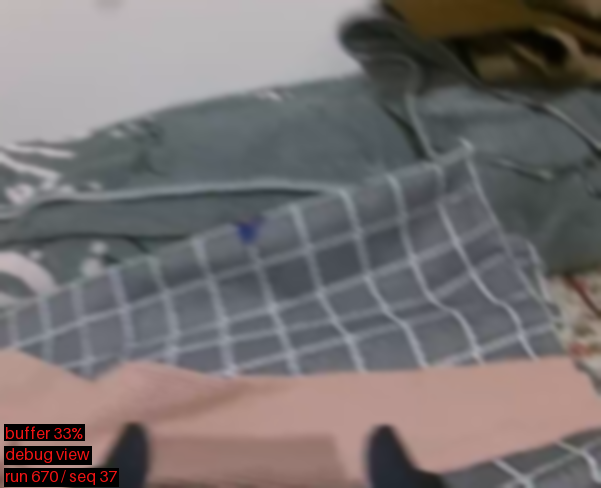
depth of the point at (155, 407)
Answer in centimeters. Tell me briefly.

22.4 cm or so.

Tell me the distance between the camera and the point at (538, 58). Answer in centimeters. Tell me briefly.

I'd estimate 33.8 cm.

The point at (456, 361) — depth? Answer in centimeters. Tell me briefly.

Around 27.0 cm.

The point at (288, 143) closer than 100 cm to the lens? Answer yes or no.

yes

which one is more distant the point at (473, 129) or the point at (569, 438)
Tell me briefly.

That's the point at (473, 129).

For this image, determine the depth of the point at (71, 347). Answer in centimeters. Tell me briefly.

The camera is 33.0 cm from the point at (71, 347).

